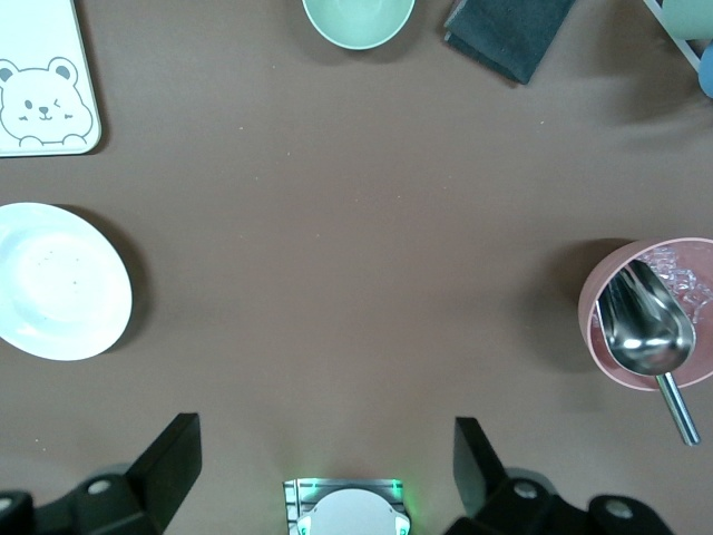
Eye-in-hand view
How far into the scene is pixel column 438, row 176, counting from the camera?
A. 11.7 in
B. 21.7 in
B
At what distance from the camera does pixel column 536, row 48 appear?
A. 19.1 in
B. 41.5 in
C. 4.0 in
D. 8.8 in
A
How far back from the lens is the plate @ column 56, row 281?
A. 23.6 in
B. 12.6 in
C. 6.7 in
D. 3.6 in
A
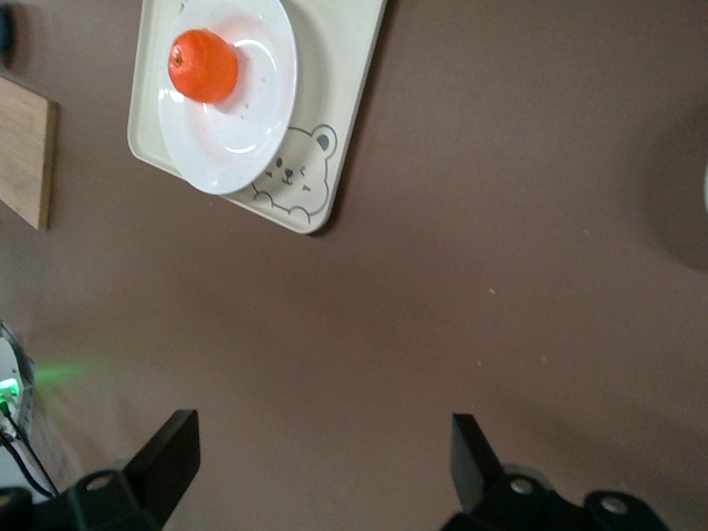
How far into the scene is the plate @ column 250, row 117, counting from the camera?
A. 36.6 in
B. 9.9 in
C. 70.4 in
D. 19.0 in
D
At what distance from the camera does the tray @ column 337, row 122 appear?
A. 11.1 in
B. 16.5 in
B
How far back from the lens is pixel column 54, row 315?
A. 32.8 in
B. 47.9 in
A
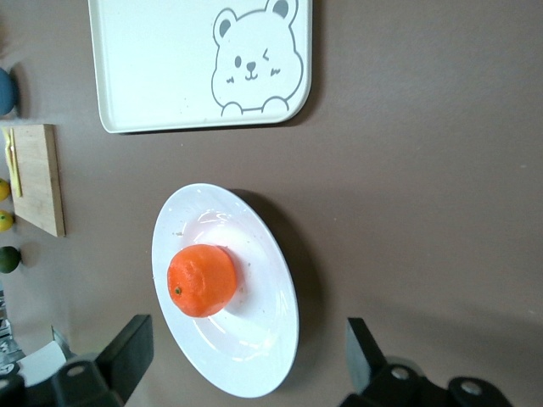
How far into the scene is the orange @ column 202, row 281, counting from the camera?
A. 6.0 in
B. 12.5 in
B
At what distance from the camera does the plate @ column 259, row 340 appear?
A. 3.5 in
B. 6.9 in
C. 13.5 in
D. 1.8 in
C
How far back from the lens is pixel column 57, row 115?
A. 25.4 in
B. 13.0 in
A
